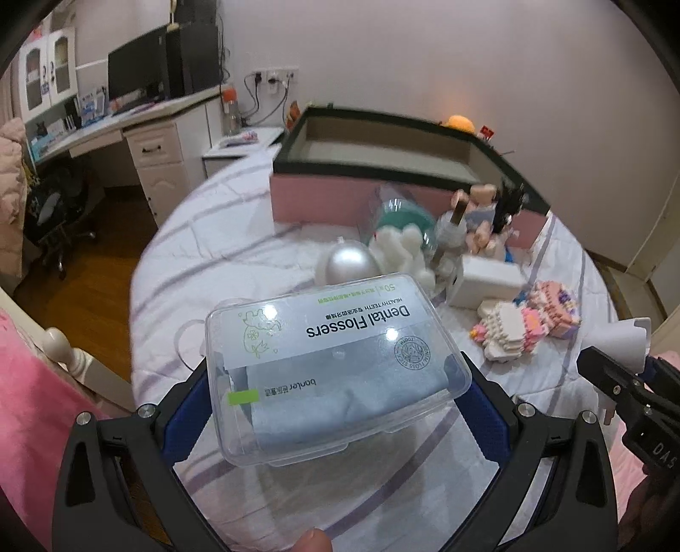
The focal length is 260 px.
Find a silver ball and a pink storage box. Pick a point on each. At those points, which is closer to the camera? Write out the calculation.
Silver ball: pixel (348, 266), depth ≈ 14.9 cm
Pink storage box: pixel (381, 170), depth ≈ 19.3 cm
Compare the depths: 14.9 < 19.3
Answer: silver ball
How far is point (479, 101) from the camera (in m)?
0.982
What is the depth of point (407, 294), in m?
0.105
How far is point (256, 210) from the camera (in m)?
0.238
